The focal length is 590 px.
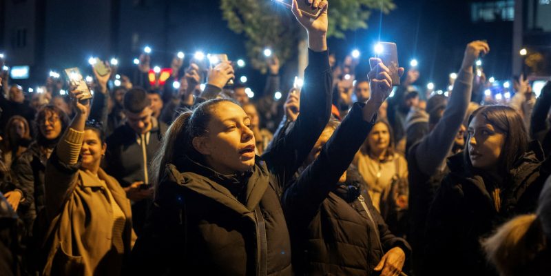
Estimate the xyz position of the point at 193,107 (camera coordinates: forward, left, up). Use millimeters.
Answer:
(4027, 560, 208)

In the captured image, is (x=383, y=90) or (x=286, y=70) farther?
(x=286, y=70)

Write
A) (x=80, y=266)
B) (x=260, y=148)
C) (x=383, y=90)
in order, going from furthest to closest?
(x=260, y=148)
(x=80, y=266)
(x=383, y=90)

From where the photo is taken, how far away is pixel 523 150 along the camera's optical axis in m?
3.72

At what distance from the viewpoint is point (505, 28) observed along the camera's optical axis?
77.8ft

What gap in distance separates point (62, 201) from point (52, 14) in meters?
4.28

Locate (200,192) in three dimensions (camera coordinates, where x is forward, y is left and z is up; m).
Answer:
(2.77, 0.35, -0.25)

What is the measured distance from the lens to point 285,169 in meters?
3.44

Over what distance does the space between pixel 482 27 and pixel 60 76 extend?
62.7 ft

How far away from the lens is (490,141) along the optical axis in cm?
374

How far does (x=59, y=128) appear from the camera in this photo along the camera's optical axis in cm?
563

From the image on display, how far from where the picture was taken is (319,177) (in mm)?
3164

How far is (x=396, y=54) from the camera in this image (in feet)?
10.4

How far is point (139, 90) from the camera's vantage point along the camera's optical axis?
19.7 feet

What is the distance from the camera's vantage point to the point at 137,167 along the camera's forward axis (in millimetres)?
5461

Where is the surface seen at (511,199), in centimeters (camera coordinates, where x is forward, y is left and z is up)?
(353, -141, -36)

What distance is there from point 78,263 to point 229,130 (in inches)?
63.2

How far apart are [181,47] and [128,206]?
1933 cm

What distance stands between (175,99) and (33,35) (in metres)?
2.54

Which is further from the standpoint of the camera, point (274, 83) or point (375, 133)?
point (274, 83)

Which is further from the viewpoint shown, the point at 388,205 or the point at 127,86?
the point at 127,86

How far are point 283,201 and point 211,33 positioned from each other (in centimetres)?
2151

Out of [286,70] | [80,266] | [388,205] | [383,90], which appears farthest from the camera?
[286,70]
